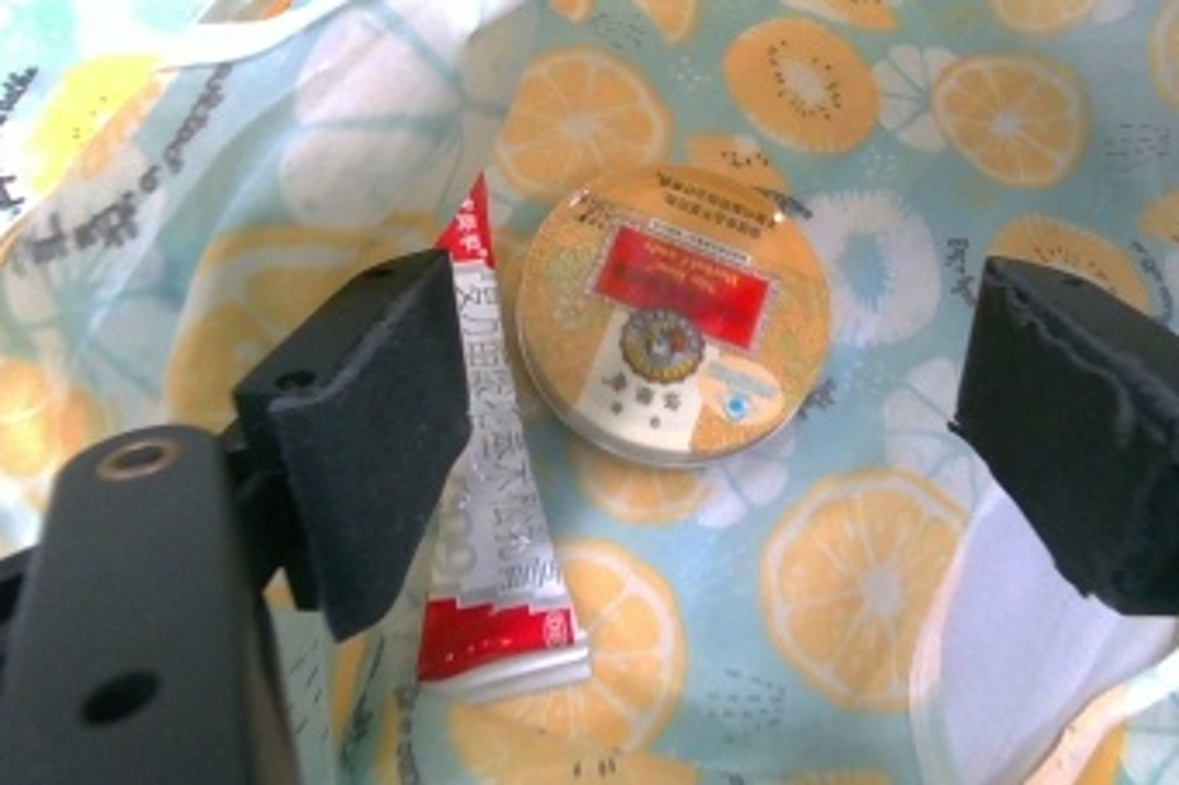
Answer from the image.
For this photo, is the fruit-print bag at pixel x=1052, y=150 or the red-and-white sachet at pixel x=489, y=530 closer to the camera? Pretty sure it's the red-and-white sachet.
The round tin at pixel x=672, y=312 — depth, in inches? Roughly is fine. It's roughly 7 in from the lens.
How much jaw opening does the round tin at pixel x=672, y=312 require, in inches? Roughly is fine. Around 3 in, I'd say.
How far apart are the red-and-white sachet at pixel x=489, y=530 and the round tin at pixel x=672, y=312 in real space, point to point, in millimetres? It comes to 60 mm.
